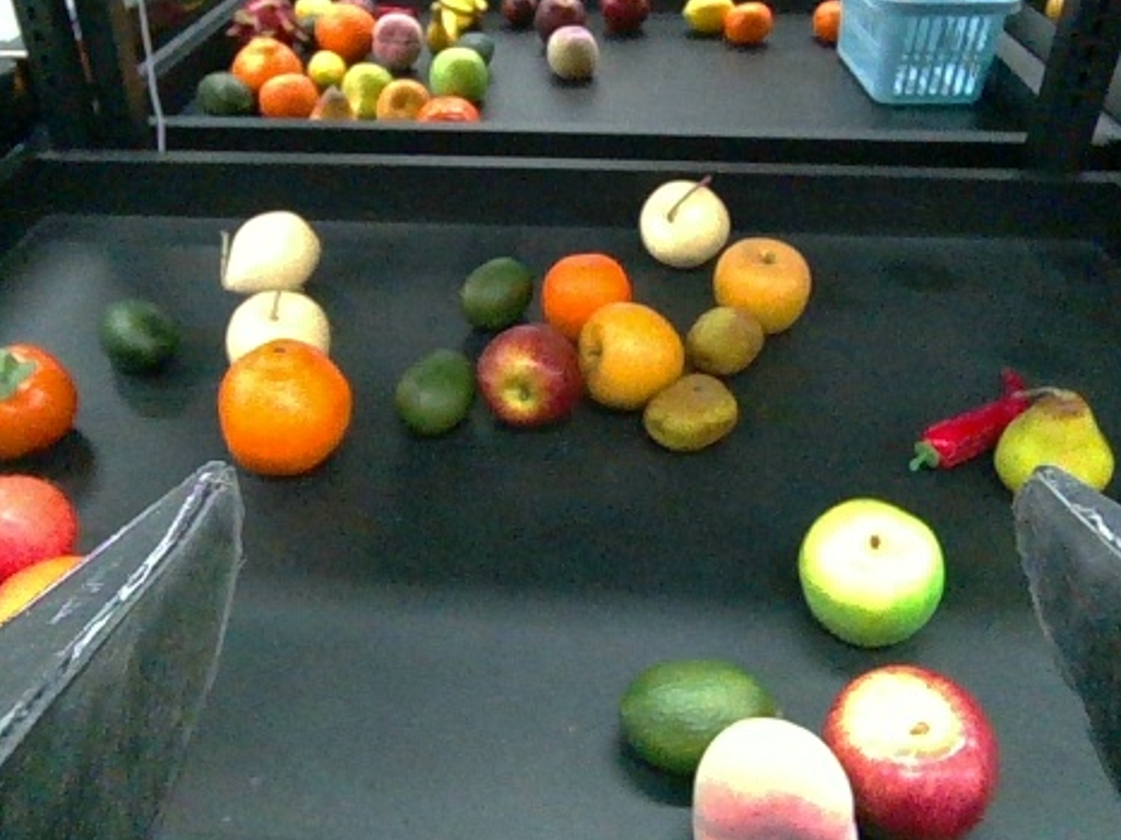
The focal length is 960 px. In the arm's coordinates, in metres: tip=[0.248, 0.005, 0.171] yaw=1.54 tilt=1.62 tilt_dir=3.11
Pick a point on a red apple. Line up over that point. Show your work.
Red apple: pixel (910, 752)
Spot straight below the gripper: below the image
Error right in the image: about 0.158 m
Error up in the image: about 0.227 m
Image right, in the arm's axes = (cos(yaw), sin(yaw)) = (cos(1.54), sin(1.54)) = (0.031, 1.000)
Image up, in the arm's axes = (-sin(yaw), cos(yaw)) = (-1.000, 0.031)
Move = error right * image right + error up * image up = 0.158 * (0.031, 1.000) + 0.227 * (-1.000, 0.031) = (-0.222, 0.165) m
New position = tip + move = (0.248, 0.005) + (-0.222, 0.165) = (0.026, 0.170) m
Distance to move = sqrt((-0.222)^2 + 0.165^2) = 0.277 m
Lined up to begin with (within 0.02 m)? 0.277 >= 0.02, so no
